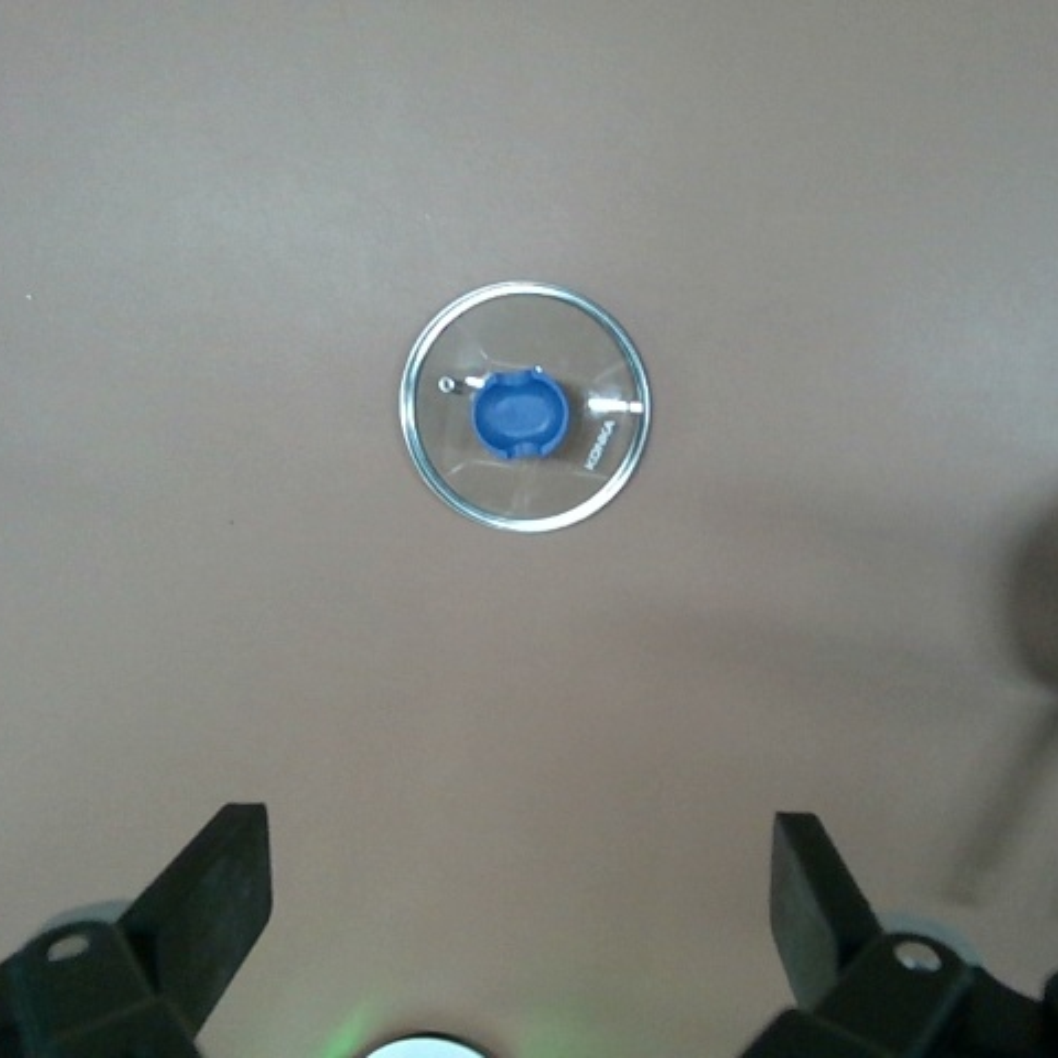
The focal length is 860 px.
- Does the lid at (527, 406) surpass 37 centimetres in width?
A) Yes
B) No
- B)
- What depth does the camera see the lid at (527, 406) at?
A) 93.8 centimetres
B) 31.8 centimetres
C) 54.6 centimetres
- C)
